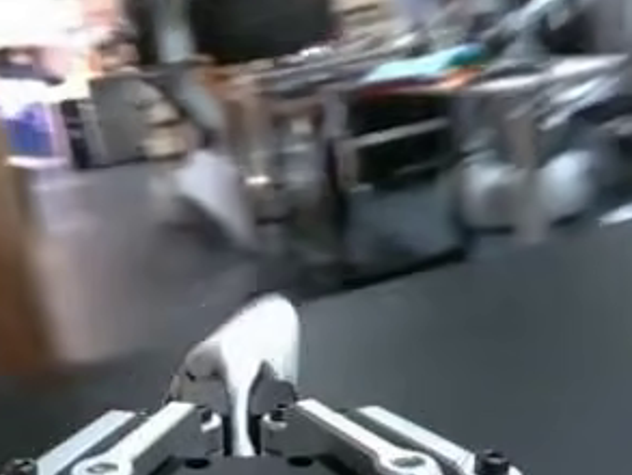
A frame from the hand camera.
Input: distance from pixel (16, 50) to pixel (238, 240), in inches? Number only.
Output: 152.6
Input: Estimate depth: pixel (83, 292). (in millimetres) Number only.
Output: 3258
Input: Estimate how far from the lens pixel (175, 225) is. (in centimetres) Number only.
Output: 410.1
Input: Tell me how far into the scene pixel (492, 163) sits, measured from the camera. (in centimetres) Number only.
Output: 320.6
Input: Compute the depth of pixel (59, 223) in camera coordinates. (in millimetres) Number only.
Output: 4579
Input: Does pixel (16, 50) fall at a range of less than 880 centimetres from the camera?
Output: Yes.
